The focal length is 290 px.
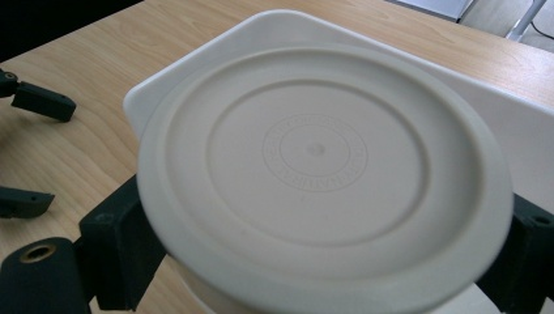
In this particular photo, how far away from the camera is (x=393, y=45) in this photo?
331 mm

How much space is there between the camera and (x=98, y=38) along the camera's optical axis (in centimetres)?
34.3

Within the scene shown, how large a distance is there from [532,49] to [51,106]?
50.4 centimetres

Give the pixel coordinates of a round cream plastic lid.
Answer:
(323,174)

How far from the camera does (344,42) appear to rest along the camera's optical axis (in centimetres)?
18.2

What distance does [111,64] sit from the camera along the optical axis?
31.1 cm

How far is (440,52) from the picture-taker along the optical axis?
0.323 meters

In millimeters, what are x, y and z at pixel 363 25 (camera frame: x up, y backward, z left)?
(165, -357, -110)

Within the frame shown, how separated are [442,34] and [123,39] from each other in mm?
388

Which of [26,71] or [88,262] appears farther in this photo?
[26,71]

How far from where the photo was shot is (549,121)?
0.135 metres

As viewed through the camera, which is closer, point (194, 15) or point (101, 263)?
point (101, 263)

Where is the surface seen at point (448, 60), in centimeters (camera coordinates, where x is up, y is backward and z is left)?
(10.7, -31.5, -19.2)

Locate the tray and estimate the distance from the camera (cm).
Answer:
[516, 124], 14.4 cm

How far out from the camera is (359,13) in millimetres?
375

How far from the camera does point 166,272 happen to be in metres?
0.178

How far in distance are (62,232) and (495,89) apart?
280mm

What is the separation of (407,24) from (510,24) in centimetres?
174.7
